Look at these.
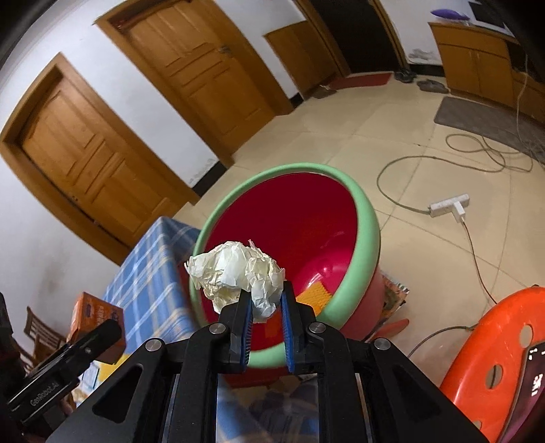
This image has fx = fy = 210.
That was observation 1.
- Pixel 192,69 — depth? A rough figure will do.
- roughly 56 inches
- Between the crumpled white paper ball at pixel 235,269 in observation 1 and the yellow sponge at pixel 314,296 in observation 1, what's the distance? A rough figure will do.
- roughly 13 inches
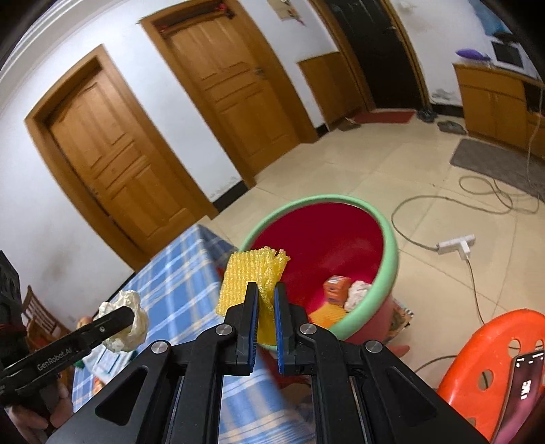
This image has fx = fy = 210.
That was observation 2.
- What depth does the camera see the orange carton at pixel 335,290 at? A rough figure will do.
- roughly 16 inches
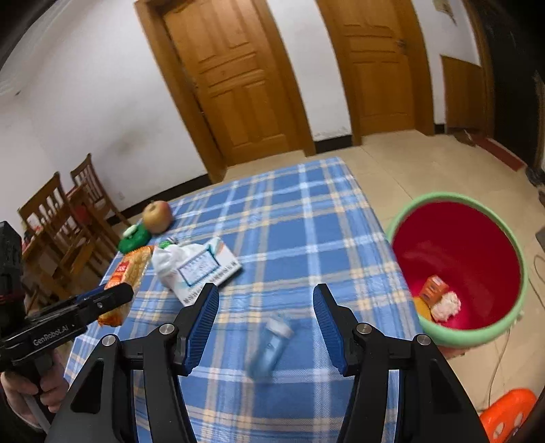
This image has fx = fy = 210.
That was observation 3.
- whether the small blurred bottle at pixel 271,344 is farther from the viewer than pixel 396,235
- no
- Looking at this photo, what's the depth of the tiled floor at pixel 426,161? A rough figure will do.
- roughly 48 inches
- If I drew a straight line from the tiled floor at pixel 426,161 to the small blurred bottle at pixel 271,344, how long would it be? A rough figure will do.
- roughly 69 inches
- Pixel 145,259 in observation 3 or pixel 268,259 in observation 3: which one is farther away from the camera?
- pixel 268,259 in observation 3
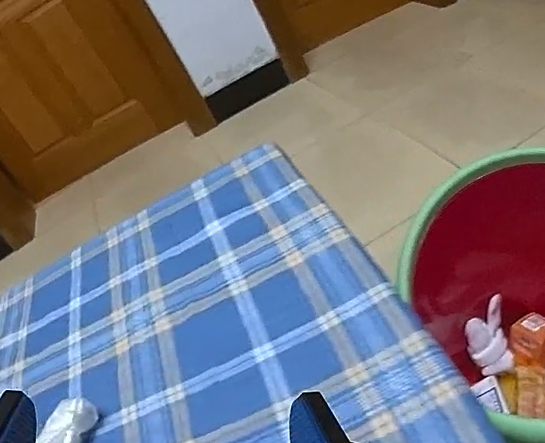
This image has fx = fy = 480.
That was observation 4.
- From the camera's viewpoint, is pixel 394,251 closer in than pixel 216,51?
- yes
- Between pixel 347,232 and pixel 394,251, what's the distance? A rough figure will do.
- roughly 30 inches
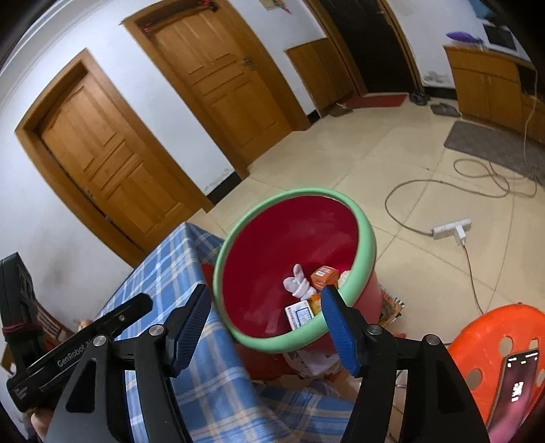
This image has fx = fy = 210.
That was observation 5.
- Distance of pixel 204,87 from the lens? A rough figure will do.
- roughly 62 inches
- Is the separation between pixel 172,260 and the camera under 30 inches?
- yes
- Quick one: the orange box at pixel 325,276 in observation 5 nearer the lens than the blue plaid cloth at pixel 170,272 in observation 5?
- no
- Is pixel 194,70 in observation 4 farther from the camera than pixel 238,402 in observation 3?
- yes
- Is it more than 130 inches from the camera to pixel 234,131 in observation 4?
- no
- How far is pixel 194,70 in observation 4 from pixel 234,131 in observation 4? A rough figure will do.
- roughly 11 inches
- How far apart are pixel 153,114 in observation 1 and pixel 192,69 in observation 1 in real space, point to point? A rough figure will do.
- roughly 25 inches
